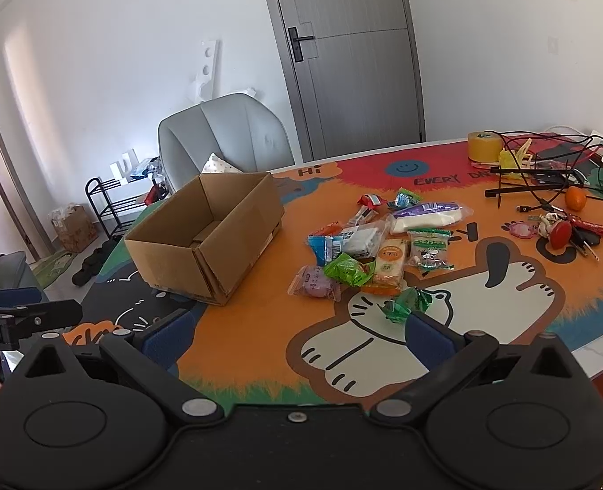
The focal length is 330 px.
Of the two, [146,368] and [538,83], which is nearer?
[146,368]

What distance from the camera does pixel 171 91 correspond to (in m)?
1.94

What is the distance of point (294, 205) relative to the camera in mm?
629

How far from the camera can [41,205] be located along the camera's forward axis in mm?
2302

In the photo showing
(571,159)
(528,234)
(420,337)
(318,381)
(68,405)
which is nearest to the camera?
(68,405)

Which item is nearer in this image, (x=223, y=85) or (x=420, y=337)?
(x=420, y=337)

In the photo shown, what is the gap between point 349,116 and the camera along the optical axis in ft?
6.89

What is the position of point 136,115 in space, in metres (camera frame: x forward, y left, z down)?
(2.010, 1.172, -0.913)

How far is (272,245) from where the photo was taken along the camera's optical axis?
1.751ft

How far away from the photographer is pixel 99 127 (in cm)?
204.1

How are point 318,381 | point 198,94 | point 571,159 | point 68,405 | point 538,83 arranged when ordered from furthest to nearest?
point 198,94 > point 538,83 > point 571,159 > point 318,381 > point 68,405

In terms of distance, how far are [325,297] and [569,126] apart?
0.91m

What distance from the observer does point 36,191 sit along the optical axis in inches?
88.19

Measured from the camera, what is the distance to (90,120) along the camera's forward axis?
200.2 centimetres

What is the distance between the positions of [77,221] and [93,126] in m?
0.81

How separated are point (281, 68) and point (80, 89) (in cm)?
152.1

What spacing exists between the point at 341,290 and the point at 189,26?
2.08 meters

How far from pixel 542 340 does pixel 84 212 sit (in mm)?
2993

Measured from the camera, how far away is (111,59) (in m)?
1.76

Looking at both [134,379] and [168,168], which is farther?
[168,168]

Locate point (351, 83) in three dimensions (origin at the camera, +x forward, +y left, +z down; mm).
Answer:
(1967, -329, -1054)

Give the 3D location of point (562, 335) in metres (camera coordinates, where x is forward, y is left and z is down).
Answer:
(0.271, -0.288, 0.103)

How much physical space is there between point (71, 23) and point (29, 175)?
1388 millimetres
